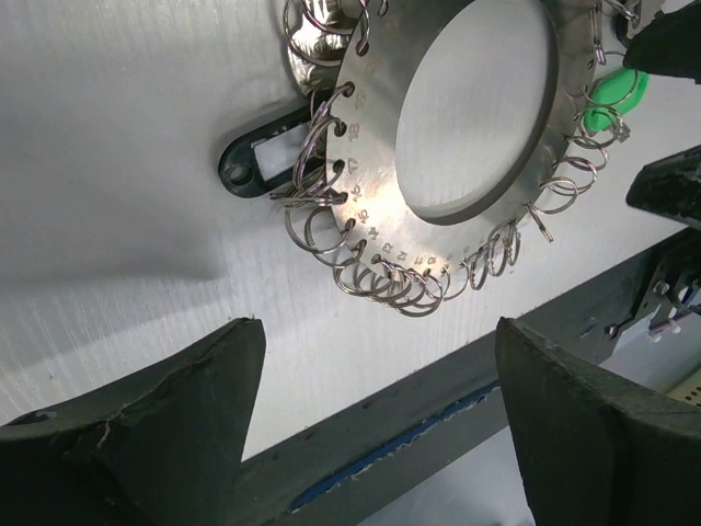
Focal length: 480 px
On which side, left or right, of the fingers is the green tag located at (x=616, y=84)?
right
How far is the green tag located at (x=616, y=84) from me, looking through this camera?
~23.2 centimetres
